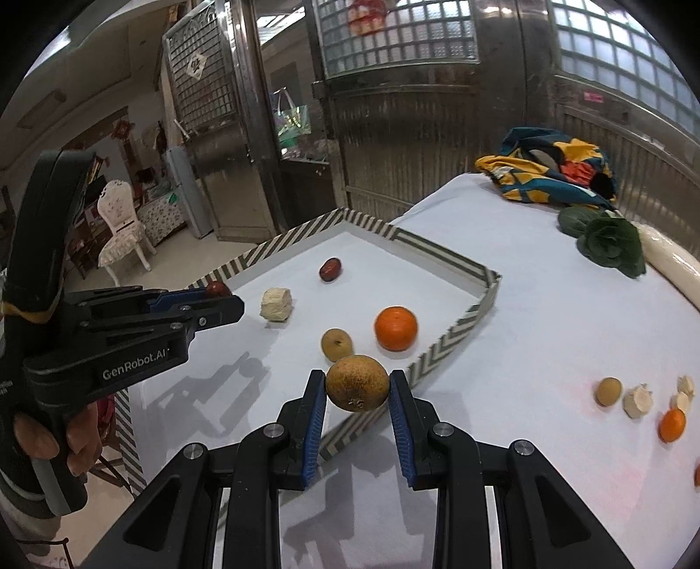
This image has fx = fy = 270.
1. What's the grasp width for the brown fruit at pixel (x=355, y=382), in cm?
It's about 2.7 centimetres across.
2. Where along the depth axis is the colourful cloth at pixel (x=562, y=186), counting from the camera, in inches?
Depth: 12.9 inches.
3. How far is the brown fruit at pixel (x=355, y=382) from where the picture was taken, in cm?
Somewhere near 10.7 centimetres.
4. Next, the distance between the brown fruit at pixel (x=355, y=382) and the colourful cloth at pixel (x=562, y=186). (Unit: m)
Roughly 0.498 metres in a straight line.
